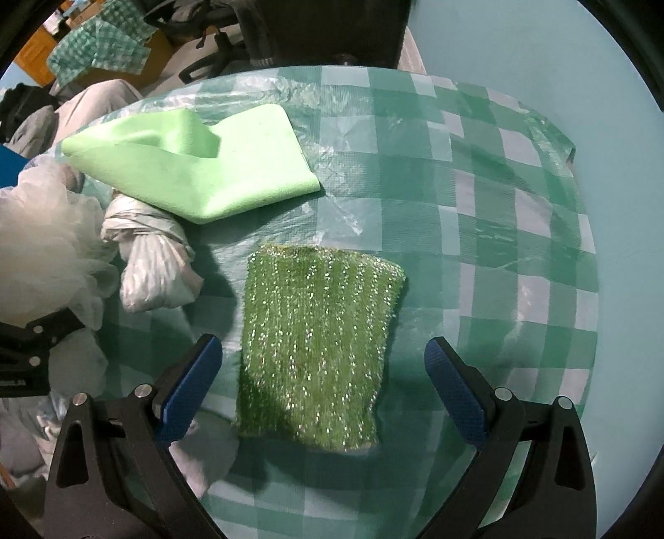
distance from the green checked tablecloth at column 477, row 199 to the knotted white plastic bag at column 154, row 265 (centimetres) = 17.9
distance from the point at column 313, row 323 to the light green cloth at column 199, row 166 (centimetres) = 11.1
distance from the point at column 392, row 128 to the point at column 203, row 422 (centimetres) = 20.5
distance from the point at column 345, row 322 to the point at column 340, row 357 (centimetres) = 1.7
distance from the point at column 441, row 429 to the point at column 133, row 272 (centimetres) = 18.1
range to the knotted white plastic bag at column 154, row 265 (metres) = 0.098
